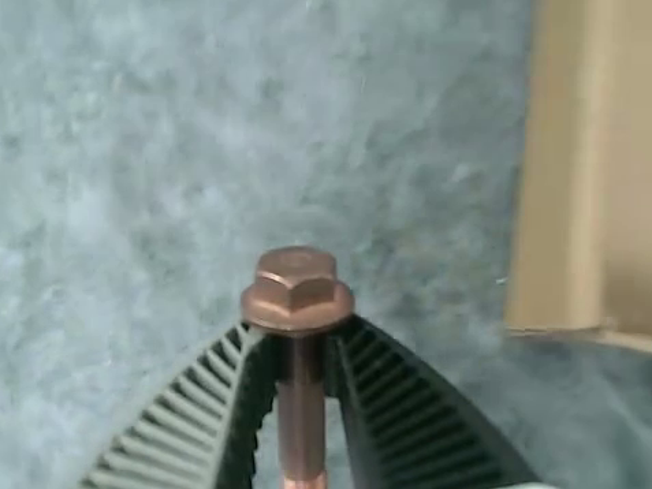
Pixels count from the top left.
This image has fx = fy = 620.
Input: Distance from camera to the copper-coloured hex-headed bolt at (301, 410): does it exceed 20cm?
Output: no
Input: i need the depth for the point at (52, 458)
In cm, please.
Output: around 15.5cm
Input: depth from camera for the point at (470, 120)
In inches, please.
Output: around 6.1in
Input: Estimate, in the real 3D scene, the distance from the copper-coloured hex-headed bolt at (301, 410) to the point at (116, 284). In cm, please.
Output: around 6.5cm
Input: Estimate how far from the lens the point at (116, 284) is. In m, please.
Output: around 0.157m
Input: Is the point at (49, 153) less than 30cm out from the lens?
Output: yes
